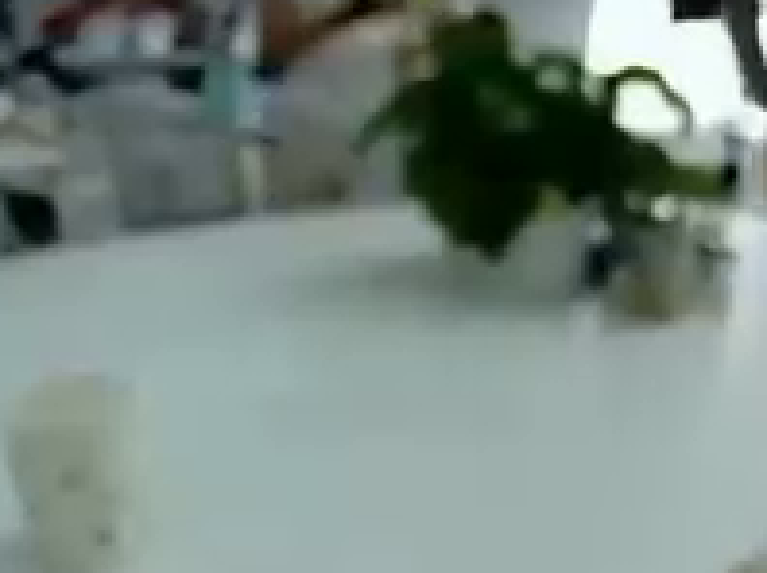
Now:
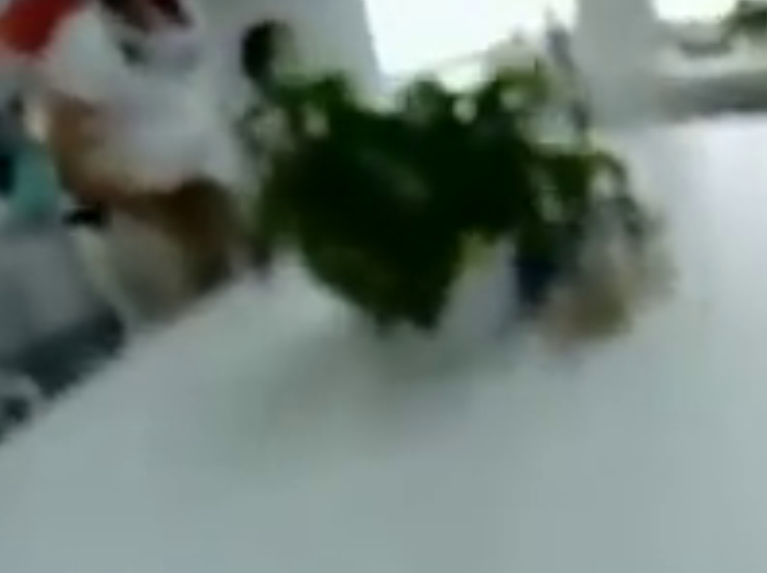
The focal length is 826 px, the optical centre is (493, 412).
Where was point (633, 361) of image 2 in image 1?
[658, 347]
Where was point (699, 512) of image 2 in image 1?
[643, 448]
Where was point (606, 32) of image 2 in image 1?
out of view
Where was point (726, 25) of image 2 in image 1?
out of view
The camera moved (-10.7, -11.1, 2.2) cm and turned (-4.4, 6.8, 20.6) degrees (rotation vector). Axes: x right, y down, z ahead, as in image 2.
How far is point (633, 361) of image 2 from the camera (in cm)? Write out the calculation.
Same point in image 1: (658, 347)
Lens distortion: small
With the camera's turn undone = (658, 347) rotated by (4.4, -6.8, -20.6) degrees = (517, 249)
Shift in x = 517 - 633 = -116 px
Pixels from centre = 517 - 493 = 24 px
Depth = (focal length · move right - pixels from centre · move ahead) / shift = (826 · (-10.7) - 24 · 2.2) / (-116) = (-8838.2 - 52.8) / (-116) = -8891 / (-116) = 76.6 cm
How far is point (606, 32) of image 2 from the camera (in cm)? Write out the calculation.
Same point in image 1: out of view, so can't triangulate
Depth by eye ≈ 486.7 cm
